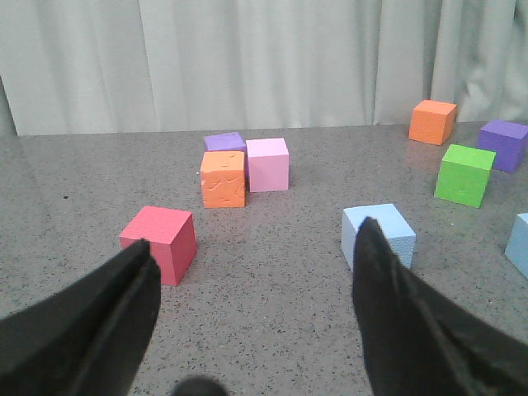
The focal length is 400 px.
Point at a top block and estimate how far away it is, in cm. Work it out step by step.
Location: (433, 117)
Edge pixels: (428, 143), (436, 101)
Size in the image = sqrt((436 - 428)**2 + (143 - 101)**2) = 43 px
Actual size ~ 8.0 cm
Distance from the camera = focal length * actual size / size in the image = 400 * 8.0 / 43 = 74.4 cm
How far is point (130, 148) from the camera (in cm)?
76.9
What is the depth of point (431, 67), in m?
0.79
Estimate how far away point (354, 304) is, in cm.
11.2
